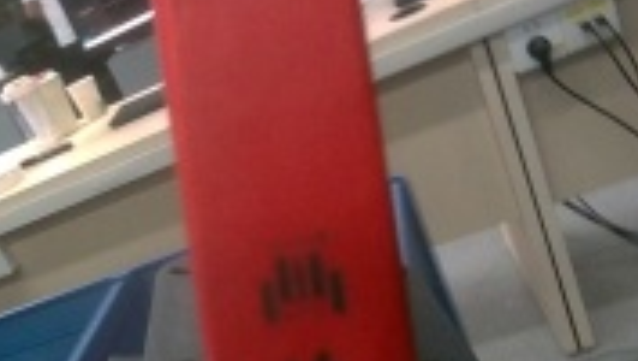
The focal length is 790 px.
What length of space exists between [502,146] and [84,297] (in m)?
1.278

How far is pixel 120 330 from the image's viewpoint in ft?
0.678

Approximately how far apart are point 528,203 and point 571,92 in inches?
8.40

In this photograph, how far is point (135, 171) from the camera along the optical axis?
1.395m

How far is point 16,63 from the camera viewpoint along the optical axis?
4309mm

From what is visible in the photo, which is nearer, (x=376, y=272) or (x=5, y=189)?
(x=376, y=272)

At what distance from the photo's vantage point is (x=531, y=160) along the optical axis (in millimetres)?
1454

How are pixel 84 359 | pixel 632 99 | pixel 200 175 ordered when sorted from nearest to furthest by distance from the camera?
pixel 200 175 → pixel 84 359 → pixel 632 99

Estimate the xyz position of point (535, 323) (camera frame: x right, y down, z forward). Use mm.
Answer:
(455, 308, 1729)

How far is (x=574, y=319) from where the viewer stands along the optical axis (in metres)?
1.585

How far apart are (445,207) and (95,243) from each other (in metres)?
0.657

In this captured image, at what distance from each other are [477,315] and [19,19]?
3405 millimetres

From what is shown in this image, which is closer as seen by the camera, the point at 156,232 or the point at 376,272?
the point at 376,272

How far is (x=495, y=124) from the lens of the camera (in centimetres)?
142.7

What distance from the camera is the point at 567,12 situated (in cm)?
134.7

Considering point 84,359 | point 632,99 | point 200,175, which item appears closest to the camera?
point 200,175

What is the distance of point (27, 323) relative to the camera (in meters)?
0.232

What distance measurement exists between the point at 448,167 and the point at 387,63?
0.234m

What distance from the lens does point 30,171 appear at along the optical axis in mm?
1530

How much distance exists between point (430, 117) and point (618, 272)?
0.658 meters

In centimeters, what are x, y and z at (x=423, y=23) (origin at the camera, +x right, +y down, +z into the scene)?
(16.6, -25.6, 136.7)

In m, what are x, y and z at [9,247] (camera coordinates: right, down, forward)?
(-0.605, 0.128, 1.461)

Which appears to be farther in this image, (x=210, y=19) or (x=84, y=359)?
(x=84, y=359)
